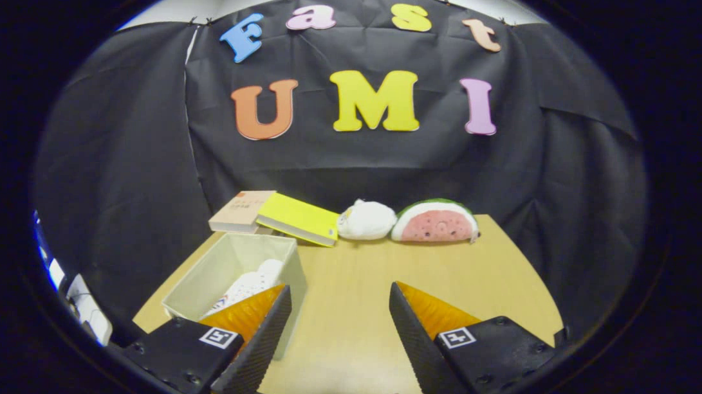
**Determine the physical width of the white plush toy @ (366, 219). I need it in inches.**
Around 6.6 inches across.

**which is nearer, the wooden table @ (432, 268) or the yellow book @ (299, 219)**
The wooden table, by the look of it.

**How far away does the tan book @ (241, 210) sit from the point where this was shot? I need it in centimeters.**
Roughly 56.6 centimeters.

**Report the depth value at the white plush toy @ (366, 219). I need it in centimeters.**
I'd estimate 58.1 centimeters.

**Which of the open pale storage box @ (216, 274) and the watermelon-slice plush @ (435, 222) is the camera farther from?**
The watermelon-slice plush is the more distant one.

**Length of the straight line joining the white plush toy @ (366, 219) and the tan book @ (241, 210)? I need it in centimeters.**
I get 36.8 centimeters.

